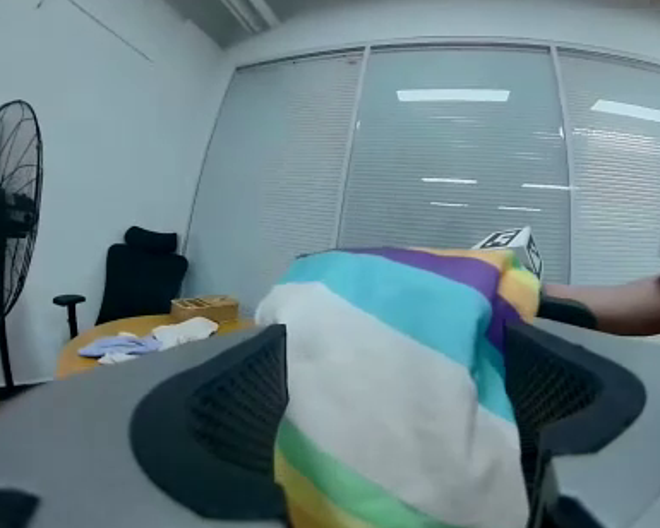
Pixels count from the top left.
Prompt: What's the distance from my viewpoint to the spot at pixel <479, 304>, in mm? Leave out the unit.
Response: 120

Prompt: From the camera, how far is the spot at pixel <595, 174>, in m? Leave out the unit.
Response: 0.71

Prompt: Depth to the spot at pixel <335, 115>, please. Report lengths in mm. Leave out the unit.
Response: 1272

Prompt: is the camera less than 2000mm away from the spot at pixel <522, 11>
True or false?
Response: true

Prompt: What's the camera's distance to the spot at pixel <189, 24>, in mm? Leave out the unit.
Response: 1420

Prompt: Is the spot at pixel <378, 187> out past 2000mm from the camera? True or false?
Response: false

